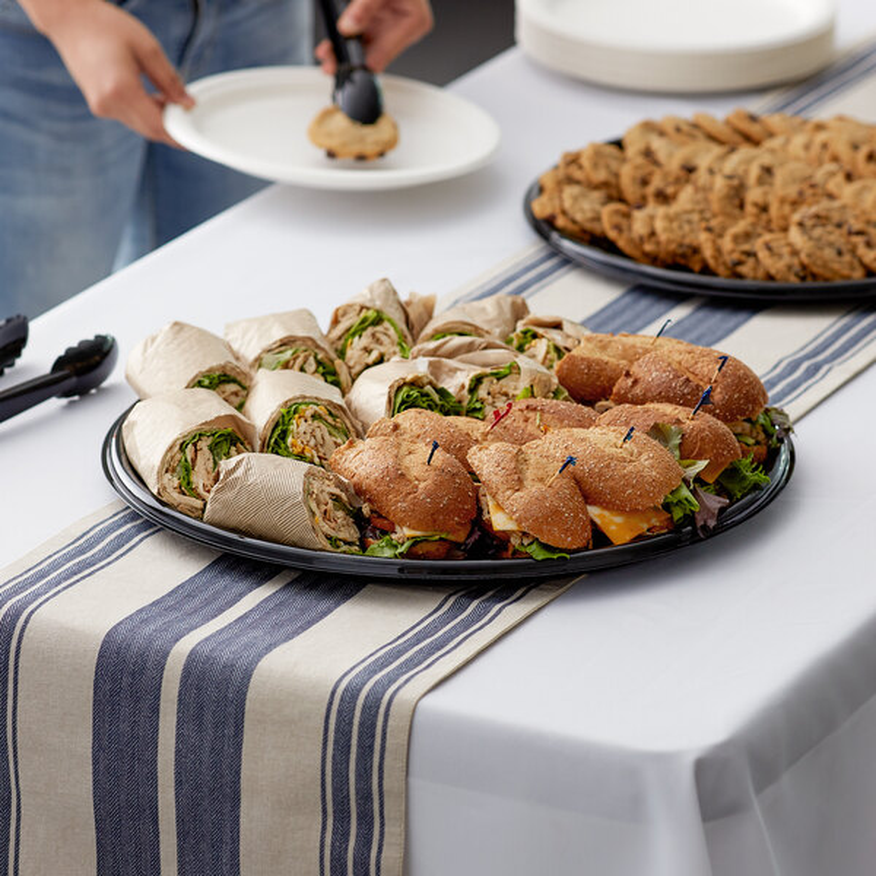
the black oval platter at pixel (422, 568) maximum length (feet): 1.2
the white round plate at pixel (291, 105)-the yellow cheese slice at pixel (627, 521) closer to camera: yellow cheese slice
